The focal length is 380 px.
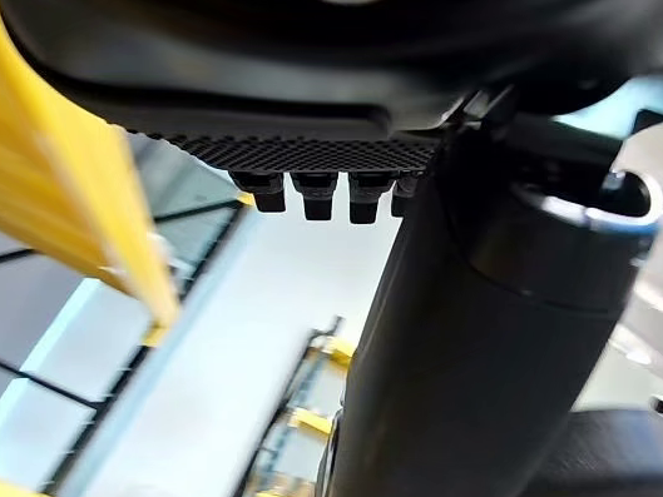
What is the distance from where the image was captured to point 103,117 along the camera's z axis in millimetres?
66

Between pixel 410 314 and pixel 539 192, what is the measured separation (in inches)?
1.15

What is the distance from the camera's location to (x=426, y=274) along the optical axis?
6.4 cm

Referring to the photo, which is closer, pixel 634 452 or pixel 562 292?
pixel 562 292

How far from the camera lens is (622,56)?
0.158ft

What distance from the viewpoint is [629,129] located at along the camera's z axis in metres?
0.051

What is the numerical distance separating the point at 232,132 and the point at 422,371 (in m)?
0.055

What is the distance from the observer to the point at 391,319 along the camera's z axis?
0.072 meters

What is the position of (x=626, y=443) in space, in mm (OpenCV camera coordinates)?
(85, 57, 107)

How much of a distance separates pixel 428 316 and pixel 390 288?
0.42 inches

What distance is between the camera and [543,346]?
62 millimetres

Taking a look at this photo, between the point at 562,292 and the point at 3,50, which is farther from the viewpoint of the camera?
the point at 3,50

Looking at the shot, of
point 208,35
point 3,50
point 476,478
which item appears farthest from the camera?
point 3,50

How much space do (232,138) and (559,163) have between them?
0.057 meters

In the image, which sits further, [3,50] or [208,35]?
[3,50]

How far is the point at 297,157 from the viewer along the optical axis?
8.9 cm

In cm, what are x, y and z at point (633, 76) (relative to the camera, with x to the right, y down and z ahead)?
(4.1, -2.3, 5.0)

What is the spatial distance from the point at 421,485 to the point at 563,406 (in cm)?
3.5

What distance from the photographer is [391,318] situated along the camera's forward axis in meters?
0.072

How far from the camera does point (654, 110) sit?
51 millimetres

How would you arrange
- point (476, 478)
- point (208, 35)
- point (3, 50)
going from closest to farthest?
1. point (208, 35)
2. point (476, 478)
3. point (3, 50)

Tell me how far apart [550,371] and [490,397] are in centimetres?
1.1

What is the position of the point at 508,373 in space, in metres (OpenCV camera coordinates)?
(0.031, 0.022, 0.065)
